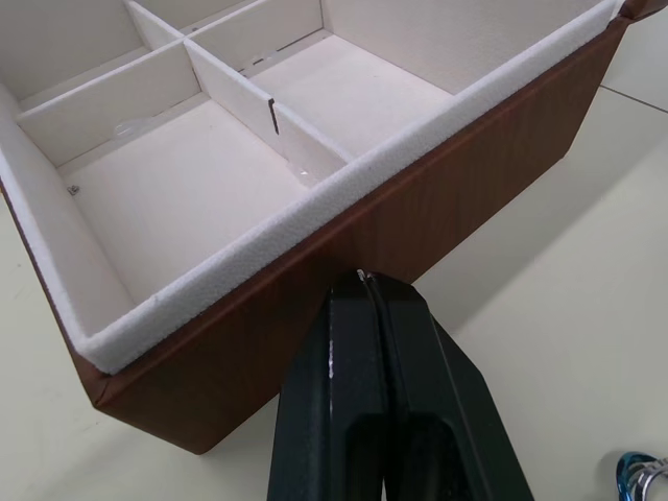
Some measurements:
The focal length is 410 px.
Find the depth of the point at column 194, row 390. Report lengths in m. 0.086 m.
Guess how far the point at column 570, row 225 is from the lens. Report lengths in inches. 5.4 in.
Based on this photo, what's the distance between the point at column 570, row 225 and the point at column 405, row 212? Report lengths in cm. 7.5 cm.
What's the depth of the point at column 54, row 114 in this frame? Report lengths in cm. 16.1 cm.
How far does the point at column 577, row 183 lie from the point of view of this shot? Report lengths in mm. 148 mm.
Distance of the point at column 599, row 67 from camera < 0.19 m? Yes.
